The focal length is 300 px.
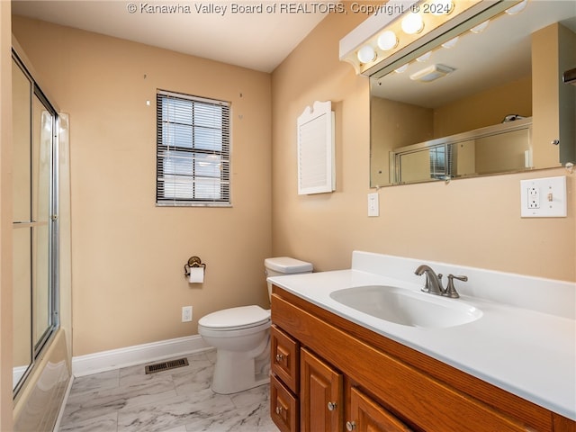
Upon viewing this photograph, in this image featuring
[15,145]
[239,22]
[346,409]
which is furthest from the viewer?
[239,22]

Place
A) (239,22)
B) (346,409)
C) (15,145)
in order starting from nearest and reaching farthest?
1. (346,409)
2. (15,145)
3. (239,22)

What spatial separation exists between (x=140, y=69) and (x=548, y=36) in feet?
7.98

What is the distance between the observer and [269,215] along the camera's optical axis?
9.05ft

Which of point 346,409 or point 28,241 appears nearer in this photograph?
point 346,409

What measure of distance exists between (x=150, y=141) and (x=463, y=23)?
2.10m

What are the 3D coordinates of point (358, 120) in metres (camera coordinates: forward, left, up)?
(1.68, -0.40, 0.54)

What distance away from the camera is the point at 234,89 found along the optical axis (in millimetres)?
2619

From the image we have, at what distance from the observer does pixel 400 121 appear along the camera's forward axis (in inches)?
57.1

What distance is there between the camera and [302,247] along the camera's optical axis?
2236 millimetres

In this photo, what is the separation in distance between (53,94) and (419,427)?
2.67 m

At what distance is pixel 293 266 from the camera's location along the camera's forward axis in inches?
78.7

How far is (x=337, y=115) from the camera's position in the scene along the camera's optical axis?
6.06ft

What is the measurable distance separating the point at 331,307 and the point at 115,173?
195 centimetres

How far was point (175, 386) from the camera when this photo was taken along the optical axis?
1.95 metres

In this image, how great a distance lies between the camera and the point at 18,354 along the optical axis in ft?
4.49

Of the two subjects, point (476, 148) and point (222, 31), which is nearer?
point (476, 148)

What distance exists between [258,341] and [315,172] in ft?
3.86

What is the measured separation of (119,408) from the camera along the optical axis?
1725 mm

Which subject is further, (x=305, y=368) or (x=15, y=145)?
(x=15, y=145)

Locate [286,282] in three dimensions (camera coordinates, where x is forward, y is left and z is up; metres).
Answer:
(1.42, 0.01, -0.31)

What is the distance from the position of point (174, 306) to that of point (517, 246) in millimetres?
2265

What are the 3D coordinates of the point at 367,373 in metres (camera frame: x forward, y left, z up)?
(0.87, -0.23, -0.46)
